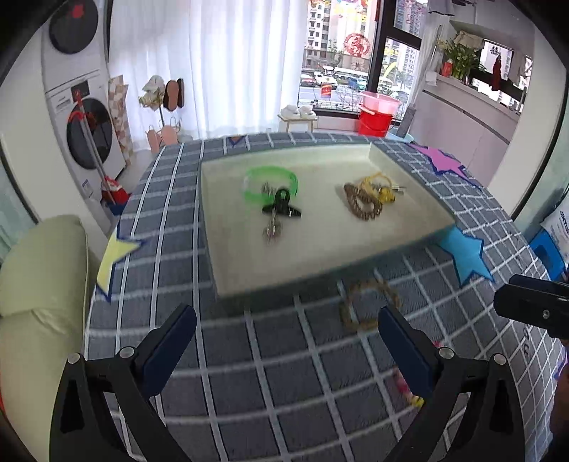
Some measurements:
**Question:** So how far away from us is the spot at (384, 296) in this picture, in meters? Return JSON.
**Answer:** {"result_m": 0.187}

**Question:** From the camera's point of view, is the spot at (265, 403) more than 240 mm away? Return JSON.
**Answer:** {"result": false}

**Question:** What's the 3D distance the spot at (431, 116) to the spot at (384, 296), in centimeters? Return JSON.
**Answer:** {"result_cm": 212.5}

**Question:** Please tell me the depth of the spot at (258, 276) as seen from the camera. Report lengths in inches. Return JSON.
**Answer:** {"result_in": 7.6}

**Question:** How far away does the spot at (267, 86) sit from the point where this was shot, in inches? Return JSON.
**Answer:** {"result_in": 54.9}

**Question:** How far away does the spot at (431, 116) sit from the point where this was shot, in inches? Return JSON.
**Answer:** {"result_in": 56.1}

